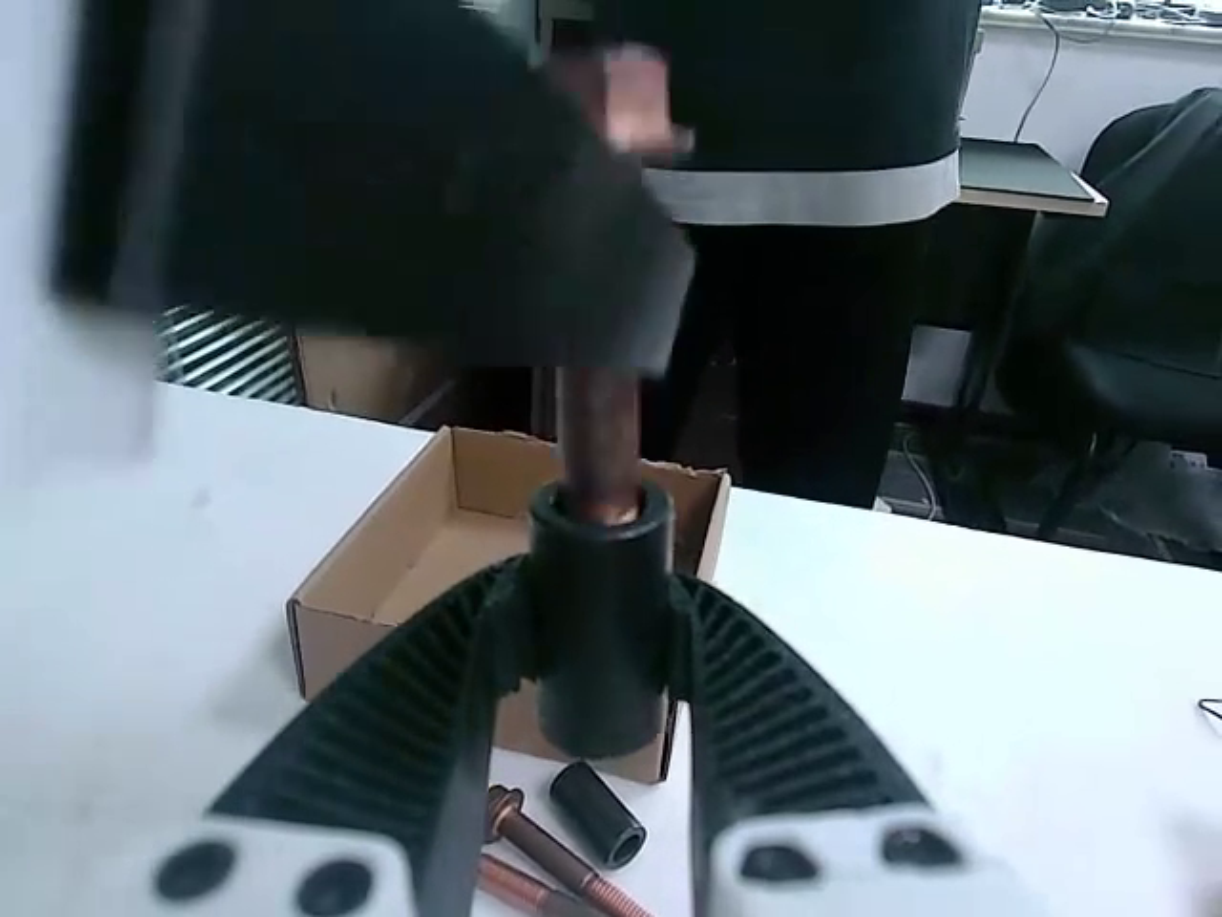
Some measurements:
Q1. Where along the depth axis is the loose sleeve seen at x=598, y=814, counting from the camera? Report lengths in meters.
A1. The depth is 0.293 m.

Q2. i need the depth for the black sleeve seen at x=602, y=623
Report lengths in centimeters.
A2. Somewhere near 12.1 cm.

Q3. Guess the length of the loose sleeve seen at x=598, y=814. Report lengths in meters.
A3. I'd guess 0.037 m.

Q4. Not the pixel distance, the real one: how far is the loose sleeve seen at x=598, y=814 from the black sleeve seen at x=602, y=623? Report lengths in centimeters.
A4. That's roughly 19.8 cm.

